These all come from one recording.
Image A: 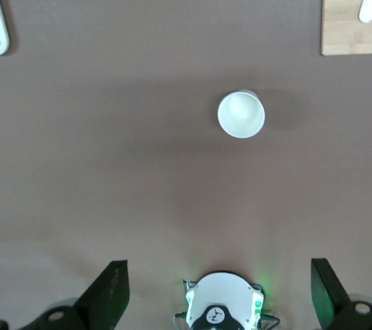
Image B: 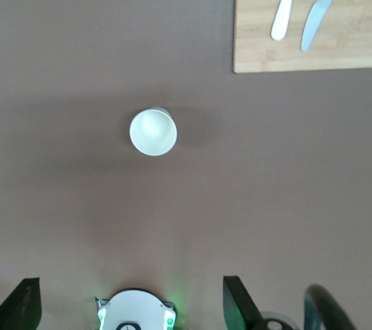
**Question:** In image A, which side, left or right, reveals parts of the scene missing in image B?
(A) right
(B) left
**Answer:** (B)

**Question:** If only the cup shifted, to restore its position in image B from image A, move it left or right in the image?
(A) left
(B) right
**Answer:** (A)

